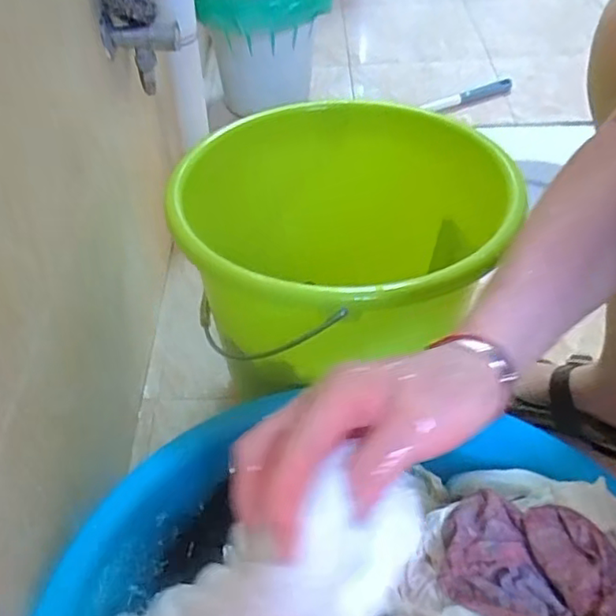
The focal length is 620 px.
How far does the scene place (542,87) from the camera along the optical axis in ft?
4.405

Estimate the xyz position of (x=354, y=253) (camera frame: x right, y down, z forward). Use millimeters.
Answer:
(50, -60, 700)

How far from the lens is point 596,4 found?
1.865 m

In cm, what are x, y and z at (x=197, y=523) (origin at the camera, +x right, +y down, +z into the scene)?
(-9.8, 19.1, 53.1)

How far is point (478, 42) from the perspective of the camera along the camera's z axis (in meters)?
1.390

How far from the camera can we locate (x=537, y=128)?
1.205 meters

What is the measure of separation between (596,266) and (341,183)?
34.8 centimetres

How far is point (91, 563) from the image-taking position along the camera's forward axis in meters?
0.470

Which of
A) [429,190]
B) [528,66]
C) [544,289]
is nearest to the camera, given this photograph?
[544,289]

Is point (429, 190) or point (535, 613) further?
point (429, 190)

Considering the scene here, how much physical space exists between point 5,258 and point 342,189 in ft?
1.183

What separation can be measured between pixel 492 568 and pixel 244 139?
456mm

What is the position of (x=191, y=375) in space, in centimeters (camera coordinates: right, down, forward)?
(-15.5, 9.0, 79.9)

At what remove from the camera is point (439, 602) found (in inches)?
17.23

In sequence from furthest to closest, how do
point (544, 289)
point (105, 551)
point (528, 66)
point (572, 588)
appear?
1. point (528, 66)
2. point (105, 551)
3. point (572, 588)
4. point (544, 289)

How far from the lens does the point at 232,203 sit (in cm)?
64.0

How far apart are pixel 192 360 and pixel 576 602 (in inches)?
21.45

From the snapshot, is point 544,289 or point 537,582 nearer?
point 544,289

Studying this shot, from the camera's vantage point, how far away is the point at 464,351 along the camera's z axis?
12.11 inches

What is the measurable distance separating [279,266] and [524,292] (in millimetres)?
382

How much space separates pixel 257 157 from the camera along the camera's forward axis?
63.9 cm

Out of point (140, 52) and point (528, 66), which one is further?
point (528, 66)

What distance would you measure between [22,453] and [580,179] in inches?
16.69
